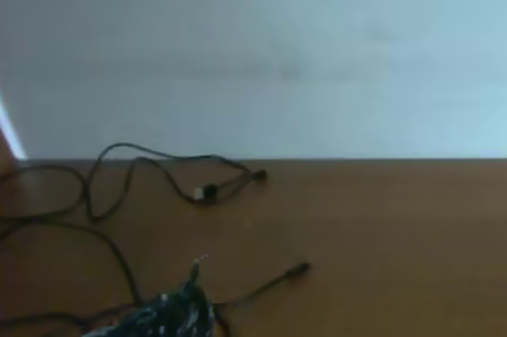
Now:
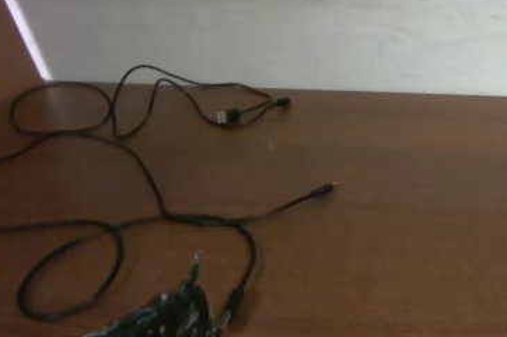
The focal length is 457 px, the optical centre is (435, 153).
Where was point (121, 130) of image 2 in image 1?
[95, 211]
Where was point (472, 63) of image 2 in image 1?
[446, 128]
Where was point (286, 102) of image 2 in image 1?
[263, 175]
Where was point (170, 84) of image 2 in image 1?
[147, 162]
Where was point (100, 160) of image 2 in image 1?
[72, 245]
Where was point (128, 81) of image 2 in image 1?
[105, 158]
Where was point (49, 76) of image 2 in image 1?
[23, 154]
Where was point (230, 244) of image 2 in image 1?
hidden
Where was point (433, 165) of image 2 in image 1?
[409, 236]
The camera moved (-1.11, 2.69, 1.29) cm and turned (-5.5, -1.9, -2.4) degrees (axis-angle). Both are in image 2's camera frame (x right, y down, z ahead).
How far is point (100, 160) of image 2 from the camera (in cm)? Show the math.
Same point in image 1: (72, 245)
Lens distortion: too large to triangulate
Depth: about 45.9 cm
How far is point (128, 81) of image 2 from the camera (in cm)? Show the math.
Same point in image 1: (105, 158)
Lens distortion: small
Corrected for the turn = (105, 158) rotated by (5.5, 1.9, 2.4) degrees = (127, 101)
Disparity in y = 101 - 81 = 20 px
Pixels from centre = 101 - 153 = -52 px
Depth = (focal length * move down - pixels from centre * move ahead) / disparity = (457 * 2.69 - (-52) * 1.29) / 20 = (1229.33 - (-67.08)) / 20 = 1296.41 / 20 = 64.8 cm
